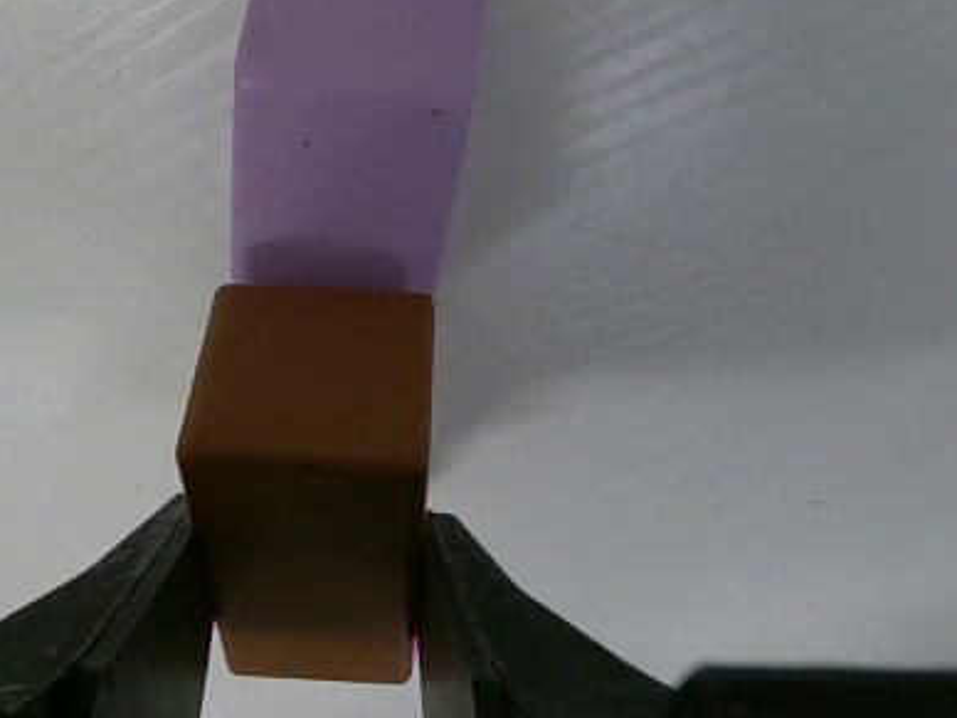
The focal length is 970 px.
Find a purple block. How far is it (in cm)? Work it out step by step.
Pixel: (361, 28)
Endpoints: (236, 98), (468, 131)
Size in pixels = √((468 − 236)² + (131 − 98)²) = 234 px
Real size ≈ 2.9 cm
Depth = focal length × real size / size in pixels = 970 × 2.9 / 234 = 12.0 cm
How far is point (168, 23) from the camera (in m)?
0.138
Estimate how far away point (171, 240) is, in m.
0.165
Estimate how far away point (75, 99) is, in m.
0.148
